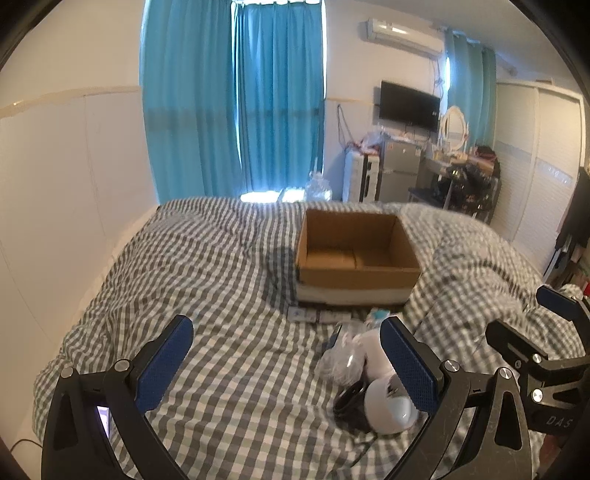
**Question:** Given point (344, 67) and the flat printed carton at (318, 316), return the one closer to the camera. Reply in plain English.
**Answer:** It's the flat printed carton at (318, 316).

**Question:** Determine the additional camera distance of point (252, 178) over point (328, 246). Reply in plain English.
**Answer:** Around 1960 mm, I think.

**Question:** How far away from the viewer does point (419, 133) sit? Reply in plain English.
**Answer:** Somewhere near 1945 mm.

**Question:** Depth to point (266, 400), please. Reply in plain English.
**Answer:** About 206 mm from the camera.

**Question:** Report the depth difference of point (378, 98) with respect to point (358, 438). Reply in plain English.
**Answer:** Point (378, 98) is farther by 1638 mm.

